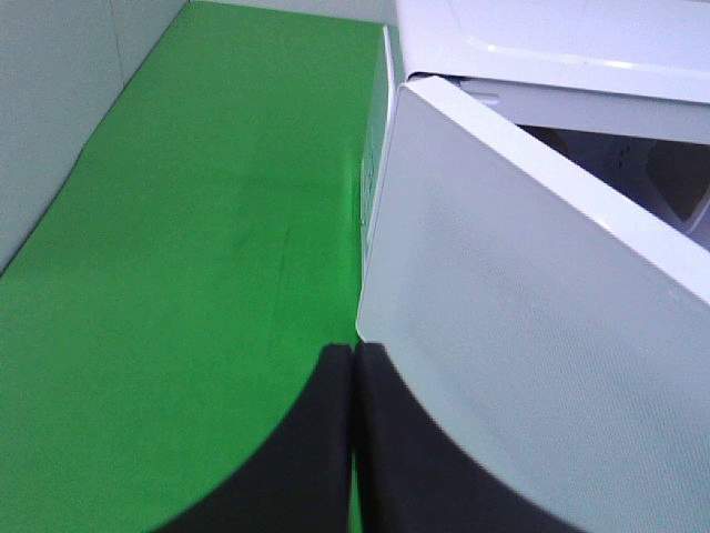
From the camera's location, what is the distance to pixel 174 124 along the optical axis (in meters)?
0.747

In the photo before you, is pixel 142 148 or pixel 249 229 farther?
pixel 142 148

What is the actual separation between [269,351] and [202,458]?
0.105 metres

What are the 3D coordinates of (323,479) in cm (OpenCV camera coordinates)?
(-0.4, 3.0, 7.0)

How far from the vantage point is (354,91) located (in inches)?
34.32

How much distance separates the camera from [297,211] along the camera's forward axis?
63.2cm

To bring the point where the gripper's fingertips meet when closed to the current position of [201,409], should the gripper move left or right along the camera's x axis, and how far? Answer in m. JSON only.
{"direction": "left", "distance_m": 0.120}

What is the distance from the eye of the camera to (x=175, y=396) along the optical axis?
44.1 cm

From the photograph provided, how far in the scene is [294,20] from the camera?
3.508 ft

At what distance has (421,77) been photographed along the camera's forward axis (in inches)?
13.75

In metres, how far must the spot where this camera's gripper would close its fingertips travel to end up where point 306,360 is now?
0.367

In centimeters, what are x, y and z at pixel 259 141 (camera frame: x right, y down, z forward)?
(-12.6, -13.5, 73.5)

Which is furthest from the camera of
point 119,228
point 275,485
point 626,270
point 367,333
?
point 119,228

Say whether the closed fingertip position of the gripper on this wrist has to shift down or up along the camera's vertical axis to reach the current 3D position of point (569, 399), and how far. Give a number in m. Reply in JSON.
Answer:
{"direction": "down", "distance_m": 0.053}

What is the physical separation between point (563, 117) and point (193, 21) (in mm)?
848

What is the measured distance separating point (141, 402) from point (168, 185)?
0.951ft

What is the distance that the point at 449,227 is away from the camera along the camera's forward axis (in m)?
0.343

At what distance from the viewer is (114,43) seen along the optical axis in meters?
0.764

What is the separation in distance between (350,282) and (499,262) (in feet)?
0.847

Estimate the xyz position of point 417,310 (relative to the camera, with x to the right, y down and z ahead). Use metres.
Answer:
(0.047, 0.050, 0.400)

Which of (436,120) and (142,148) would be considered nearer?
(436,120)

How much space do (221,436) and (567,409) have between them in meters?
0.253

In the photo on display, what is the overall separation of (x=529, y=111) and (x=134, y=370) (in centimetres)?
36.6

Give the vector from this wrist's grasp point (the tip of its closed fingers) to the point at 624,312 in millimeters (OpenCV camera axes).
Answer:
(125, 1, 133)

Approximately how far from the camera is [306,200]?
65.0cm

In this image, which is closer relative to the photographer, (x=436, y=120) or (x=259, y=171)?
(x=436, y=120)

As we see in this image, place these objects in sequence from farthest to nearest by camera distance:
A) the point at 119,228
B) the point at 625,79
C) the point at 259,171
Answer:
1. the point at 259,171
2. the point at 119,228
3. the point at 625,79
